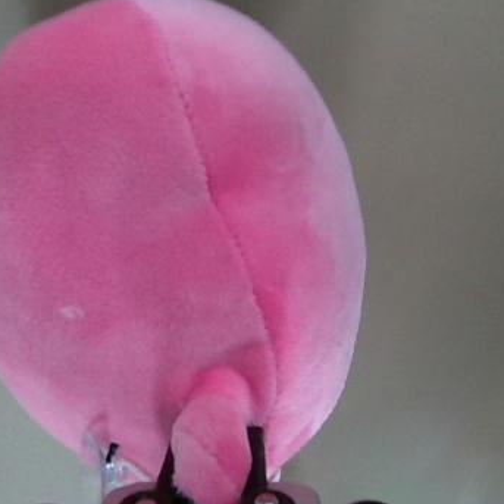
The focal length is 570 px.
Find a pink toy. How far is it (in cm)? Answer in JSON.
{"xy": [153, 235], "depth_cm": 15.9}
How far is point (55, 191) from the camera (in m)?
0.163
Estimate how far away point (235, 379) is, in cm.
15.0
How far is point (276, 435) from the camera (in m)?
0.159
